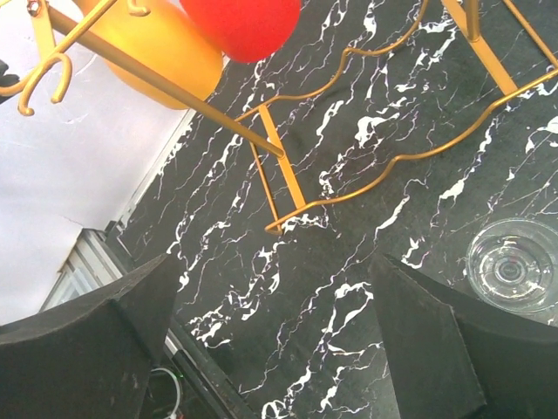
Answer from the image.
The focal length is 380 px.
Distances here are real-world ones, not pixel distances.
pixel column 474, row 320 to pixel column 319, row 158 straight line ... 409 mm
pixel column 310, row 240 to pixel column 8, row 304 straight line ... 547 mm
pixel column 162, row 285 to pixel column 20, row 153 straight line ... 509 mm
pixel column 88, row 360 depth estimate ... 78 mm
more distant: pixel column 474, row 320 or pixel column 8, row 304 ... pixel column 8, row 304
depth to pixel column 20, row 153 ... 514 mm
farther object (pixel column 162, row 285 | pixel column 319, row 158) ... pixel column 319, row 158
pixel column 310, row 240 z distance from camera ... 462 mm
